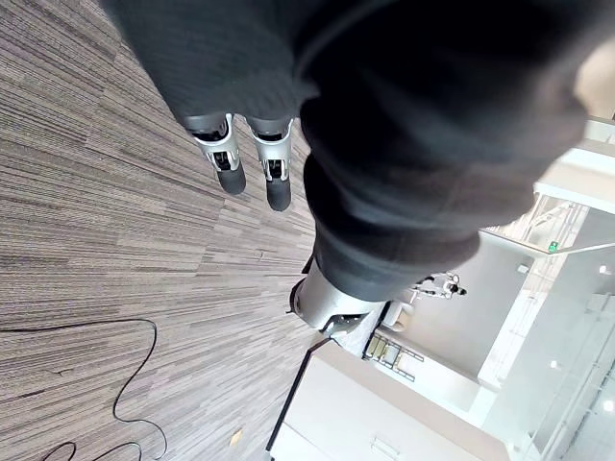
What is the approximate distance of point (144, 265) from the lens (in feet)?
3.02

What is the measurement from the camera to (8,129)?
525 millimetres

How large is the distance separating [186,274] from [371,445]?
216.9 cm

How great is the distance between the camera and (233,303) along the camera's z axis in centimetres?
139.1

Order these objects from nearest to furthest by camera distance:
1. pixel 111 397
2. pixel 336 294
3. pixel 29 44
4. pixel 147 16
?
pixel 147 16, pixel 336 294, pixel 29 44, pixel 111 397

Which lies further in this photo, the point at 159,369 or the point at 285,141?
the point at 159,369

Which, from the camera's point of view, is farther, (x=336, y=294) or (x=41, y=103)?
(x=41, y=103)

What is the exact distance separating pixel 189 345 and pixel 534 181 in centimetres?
137.7

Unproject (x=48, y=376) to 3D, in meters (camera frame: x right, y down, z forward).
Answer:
(-0.749, 0.386, 0.810)

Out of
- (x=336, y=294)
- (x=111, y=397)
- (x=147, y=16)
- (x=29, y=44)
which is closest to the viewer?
(x=147, y=16)

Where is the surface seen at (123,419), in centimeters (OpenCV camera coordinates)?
(-71.3, 66.7, 107.9)

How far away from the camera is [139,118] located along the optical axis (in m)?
0.72

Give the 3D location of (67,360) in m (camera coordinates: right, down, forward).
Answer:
(-0.715, 0.349, 0.837)

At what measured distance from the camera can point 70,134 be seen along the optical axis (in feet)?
2.02

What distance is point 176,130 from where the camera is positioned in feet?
2.68

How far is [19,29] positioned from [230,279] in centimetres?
97.8

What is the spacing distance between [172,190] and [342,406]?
7.663ft

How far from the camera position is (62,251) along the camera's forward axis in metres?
0.71

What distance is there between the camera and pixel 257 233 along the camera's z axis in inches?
52.47

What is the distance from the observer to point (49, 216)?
64.9cm

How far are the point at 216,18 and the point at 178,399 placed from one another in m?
1.57

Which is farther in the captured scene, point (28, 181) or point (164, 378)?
point (164, 378)

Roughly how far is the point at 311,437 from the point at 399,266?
2.96 metres
